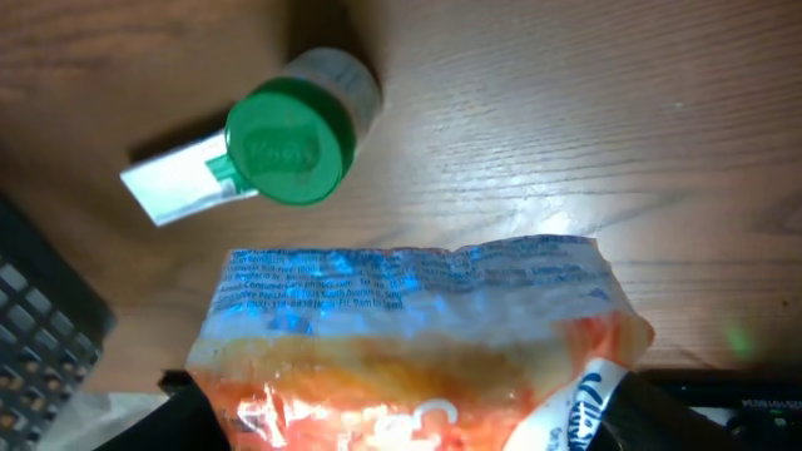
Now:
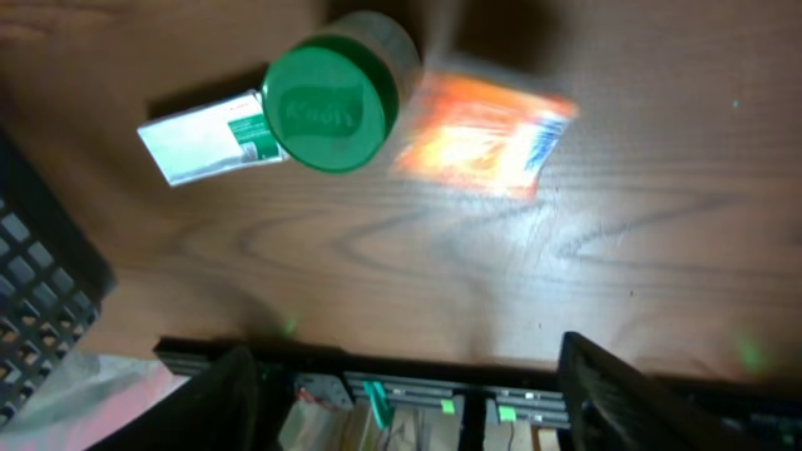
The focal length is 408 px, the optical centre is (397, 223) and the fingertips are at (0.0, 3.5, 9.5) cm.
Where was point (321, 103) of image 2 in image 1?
[280, 142]
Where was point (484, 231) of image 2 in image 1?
[462, 243]
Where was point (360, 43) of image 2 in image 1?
[312, 82]
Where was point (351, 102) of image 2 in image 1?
[307, 139]
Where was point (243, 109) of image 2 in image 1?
[216, 149]
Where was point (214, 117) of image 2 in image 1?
[191, 157]
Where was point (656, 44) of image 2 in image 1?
[596, 55]
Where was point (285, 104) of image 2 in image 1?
[248, 145]
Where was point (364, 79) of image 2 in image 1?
[316, 117]
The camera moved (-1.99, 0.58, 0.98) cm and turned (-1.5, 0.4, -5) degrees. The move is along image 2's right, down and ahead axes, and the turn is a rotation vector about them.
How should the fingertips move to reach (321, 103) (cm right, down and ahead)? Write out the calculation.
In image 1: (280, 142)
Lens distortion: small
Without the rotation = (280, 142) rotated by (1.5, -0.4, 5) degrees = (284, 121)
Parallax in x = 284 - 321 = -37 px
Pixels from centre = 284 - 397 = -113 px
Depth = (focal length * move right - pixels from centre * move ahead) / parallax = (408 * (-1.99) - (-113) * 0.98) / (-37) = (-811.92 - (-110.74)) / (-37) = -701.18 / (-37) = 19.0 cm
Right of the camera = (x - centre x) * depth / focal length = (321 - 397) * 19.0 / 408 = -3.5 cm
Down from the camera = (y - centre y) * depth / focal length = (103 - 223) * 19.0 / 408 = -5.6 cm
From the fingertips = (right, down, depth) - fingertips = (-3.5, -5.6, 19.0) - (0.0, 3.5, 9.5) = (-3.5, -9.1, 9.5) cm
Is that point where the fingertips would close? no
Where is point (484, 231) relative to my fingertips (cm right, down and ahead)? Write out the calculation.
In image 1: (462, 243)
Lens distortion: small
Without the rotation = (462, 243) rotated by (1.5, -0.4, 5) degrees = (457, 238)
Parallax in x = 457 - 484 = -27 px
Pixels from centre = 457 - 397 = 60 px
Depth = (focal length * move right - pixels from centre * move ahead) / parallax = (408 * (-1.99) - 60 * 0.98) / (-27) = (-811.92 - 58.8) / (-27) = -870.72 / (-27) = 32.2 cm
Right of the camera = (x - centre x) * depth / focal length = (484 - 397) * 32.2 / 408 = 6.9 cm
Down from the camera = (y - centre y) * depth / focal length = (231 - 223) * 32.2 / 408 = 0.6 cm
From the fingertips = (right, down, depth) - fingertips = (6.9, 0.6, 32.2) - (0.0, 3.5, 9.5) = (6.9, -2.9, 22.7) cm
Is that point where the fingertips would close? no
